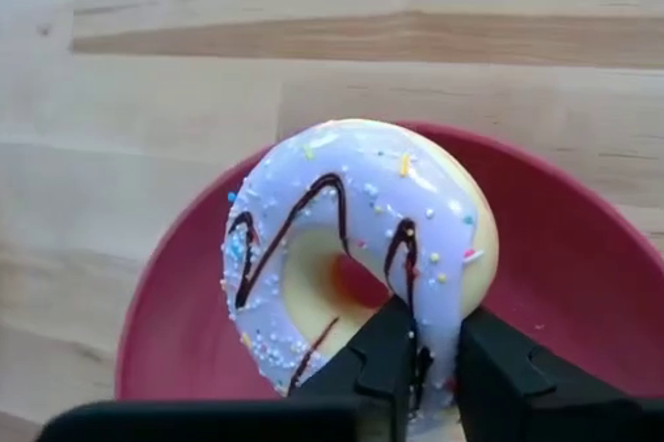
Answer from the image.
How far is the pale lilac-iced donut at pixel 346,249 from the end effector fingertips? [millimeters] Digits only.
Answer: 28
